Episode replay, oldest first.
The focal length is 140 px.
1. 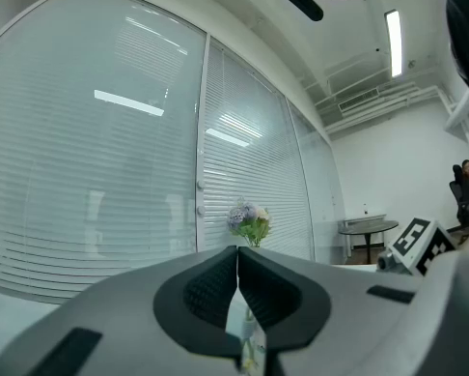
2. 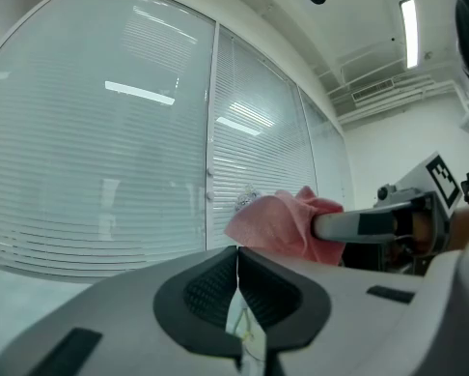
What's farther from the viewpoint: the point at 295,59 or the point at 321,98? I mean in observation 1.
point at 321,98
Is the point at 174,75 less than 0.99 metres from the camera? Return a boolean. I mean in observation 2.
True
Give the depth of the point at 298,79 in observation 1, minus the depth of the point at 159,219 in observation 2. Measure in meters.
1.76
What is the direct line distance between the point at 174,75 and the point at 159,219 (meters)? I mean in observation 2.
0.61
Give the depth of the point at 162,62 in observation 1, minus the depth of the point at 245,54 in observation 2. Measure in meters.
-0.35
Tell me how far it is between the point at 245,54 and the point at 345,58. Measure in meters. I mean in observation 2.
2.37
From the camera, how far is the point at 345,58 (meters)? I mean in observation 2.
1.59
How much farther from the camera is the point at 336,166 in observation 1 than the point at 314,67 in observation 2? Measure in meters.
0.65
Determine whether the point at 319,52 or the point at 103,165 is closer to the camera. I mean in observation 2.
point at 103,165
